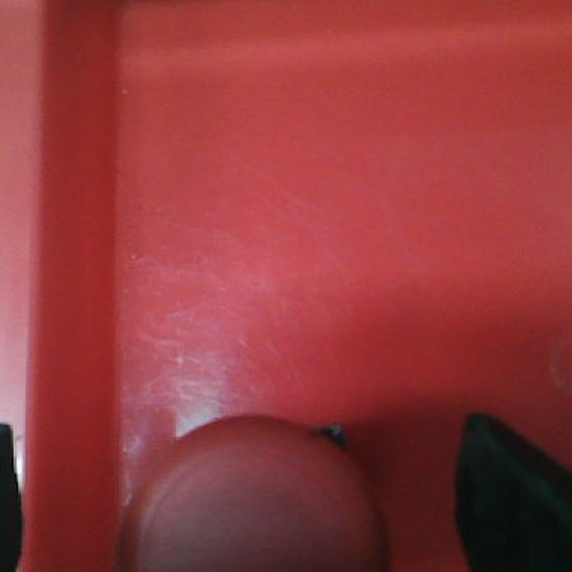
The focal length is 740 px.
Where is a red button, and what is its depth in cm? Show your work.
Position in the image: (254, 532)
Endpoints: (122, 535), (386, 535)
Apparent size = 386 - 122 = 264 px
Physical size ~ 3.7 cm
Distance = focal length * physical size / apparent size = 740 * 3.7 / 264 = 10.4 cm
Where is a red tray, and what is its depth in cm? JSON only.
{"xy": [391, 203], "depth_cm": 18.9}
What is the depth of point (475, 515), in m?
0.11
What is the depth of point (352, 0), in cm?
20.0
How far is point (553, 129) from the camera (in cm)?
19.0
